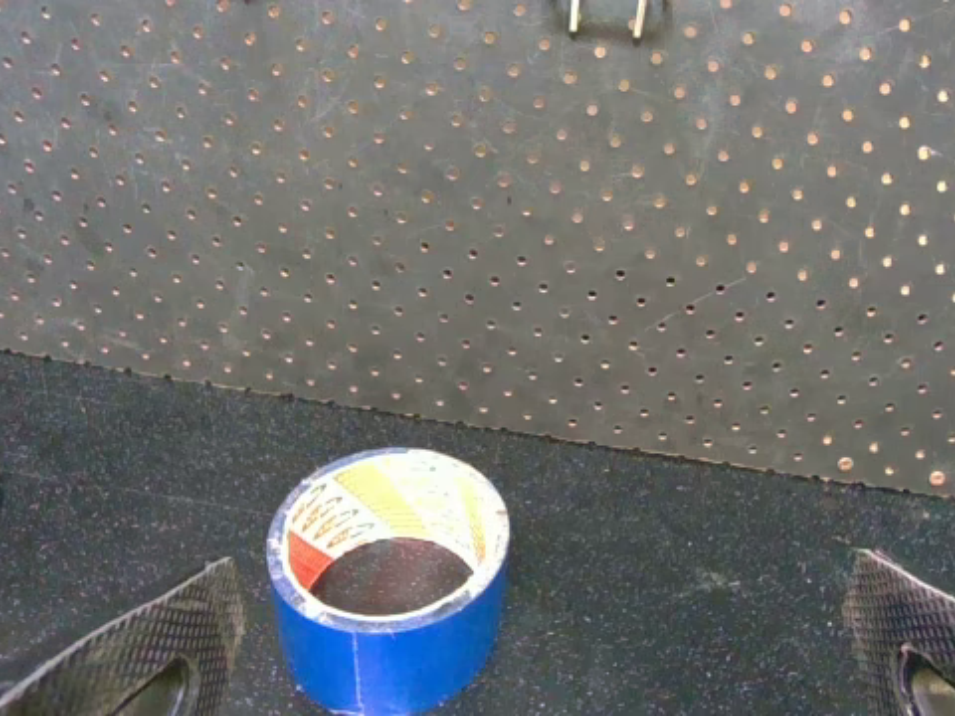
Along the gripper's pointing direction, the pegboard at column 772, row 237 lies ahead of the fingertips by 23.9 centimetres.
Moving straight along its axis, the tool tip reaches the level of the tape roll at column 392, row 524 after 15.2 centimetres.
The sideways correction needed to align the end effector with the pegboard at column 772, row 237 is 10.7 centimetres to the right.
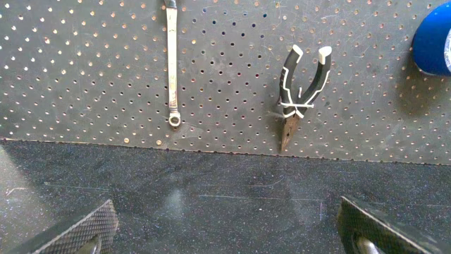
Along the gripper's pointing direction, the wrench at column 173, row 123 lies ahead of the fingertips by 24.2 centimetres.
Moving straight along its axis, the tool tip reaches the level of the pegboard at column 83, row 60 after 24.1 centimetres.
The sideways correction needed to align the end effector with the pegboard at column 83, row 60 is 20.7 centimetres to the left.
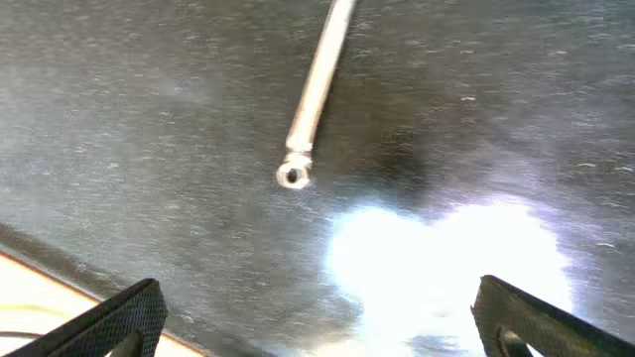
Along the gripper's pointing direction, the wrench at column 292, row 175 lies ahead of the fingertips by 12.9 centimetres.
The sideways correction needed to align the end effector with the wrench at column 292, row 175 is 2.1 centimetres to the left.
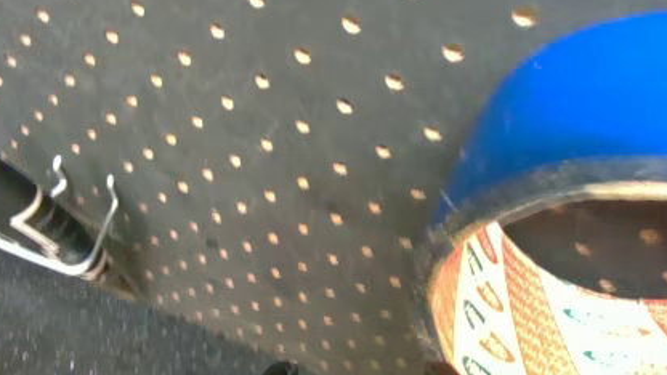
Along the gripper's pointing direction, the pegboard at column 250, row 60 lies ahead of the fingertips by 8.0 centimetres.
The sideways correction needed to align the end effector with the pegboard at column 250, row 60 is 3.3 centimetres to the left.
